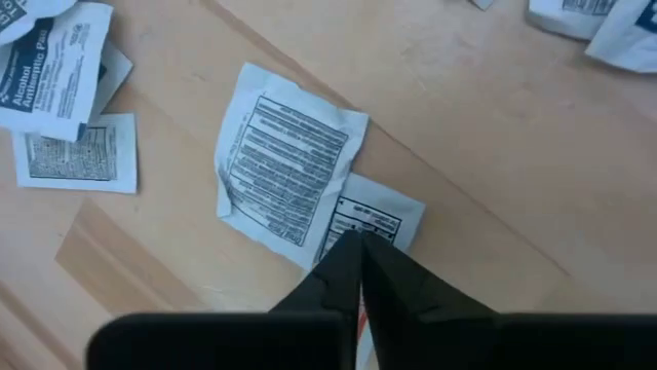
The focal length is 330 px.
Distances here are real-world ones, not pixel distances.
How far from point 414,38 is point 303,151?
4.6cm

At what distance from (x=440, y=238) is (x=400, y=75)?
0.162 ft

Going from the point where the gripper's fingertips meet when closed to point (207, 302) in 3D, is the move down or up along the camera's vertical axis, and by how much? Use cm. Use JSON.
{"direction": "down", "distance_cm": 2.5}

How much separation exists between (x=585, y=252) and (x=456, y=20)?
7.2 cm

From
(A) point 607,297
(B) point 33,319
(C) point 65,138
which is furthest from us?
(B) point 33,319

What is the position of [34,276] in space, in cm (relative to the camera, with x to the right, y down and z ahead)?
(-13.1, 4.0, 14.8)

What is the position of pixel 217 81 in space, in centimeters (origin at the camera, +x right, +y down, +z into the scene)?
(-3.7, -3.5, 11.1)

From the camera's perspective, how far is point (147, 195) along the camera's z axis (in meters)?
0.125

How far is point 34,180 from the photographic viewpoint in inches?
5.33

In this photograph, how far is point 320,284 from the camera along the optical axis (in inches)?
2.72

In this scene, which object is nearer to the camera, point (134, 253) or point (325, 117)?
point (325, 117)

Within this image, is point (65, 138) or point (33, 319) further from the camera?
point (33, 319)

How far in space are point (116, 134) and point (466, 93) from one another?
12.2 cm

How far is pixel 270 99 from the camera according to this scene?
10.6 cm

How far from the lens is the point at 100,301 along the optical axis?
0.140 m

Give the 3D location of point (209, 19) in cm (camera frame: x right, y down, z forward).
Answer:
(-3.9, -5.5, 10.8)

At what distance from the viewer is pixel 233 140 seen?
0.112m

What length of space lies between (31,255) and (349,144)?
0.496ft

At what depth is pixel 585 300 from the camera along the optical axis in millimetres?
92

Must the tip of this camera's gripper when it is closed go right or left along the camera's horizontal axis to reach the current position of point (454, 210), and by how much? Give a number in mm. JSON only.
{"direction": "right", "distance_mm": 26}

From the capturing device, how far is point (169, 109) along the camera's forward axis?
11.7 cm

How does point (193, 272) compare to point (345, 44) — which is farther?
point (193, 272)

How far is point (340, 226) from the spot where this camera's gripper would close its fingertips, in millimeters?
9

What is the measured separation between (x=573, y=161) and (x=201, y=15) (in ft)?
0.392

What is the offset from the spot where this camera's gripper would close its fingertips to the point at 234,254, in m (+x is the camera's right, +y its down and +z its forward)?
(-0.044, 0.006, 0.010)

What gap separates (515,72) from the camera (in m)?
0.088

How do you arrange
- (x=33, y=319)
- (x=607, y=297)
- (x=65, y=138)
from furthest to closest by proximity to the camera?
(x=33, y=319) → (x=65, y=138) → (x=607, y=297)
